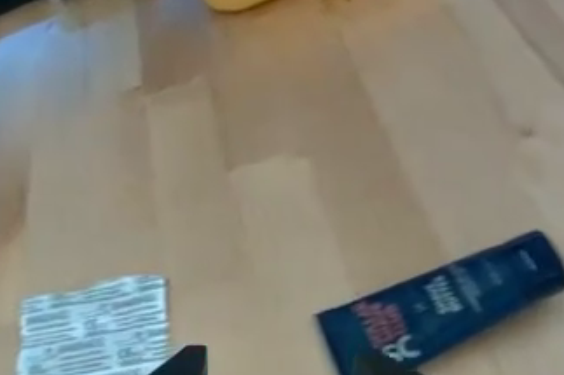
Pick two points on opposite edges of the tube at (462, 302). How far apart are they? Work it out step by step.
True size ~ 10.3 cm
Edge pixels: (330, 353), (563, 264)
Size in pixels = sqrt((563 - 330)**2 + (353 - 264)**2) = 249 px
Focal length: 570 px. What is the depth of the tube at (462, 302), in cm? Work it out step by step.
Depth = focal length * true size / size in pixels = 570 * 10.3 / 249 = 23.6 cm
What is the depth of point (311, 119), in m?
0.35
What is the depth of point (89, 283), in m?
0.33
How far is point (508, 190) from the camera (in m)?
0.28
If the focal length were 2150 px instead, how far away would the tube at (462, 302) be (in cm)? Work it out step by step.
Depth = focal length * true size / size in pixels = 2150 * 10.3 / 249 = 88.9 cm
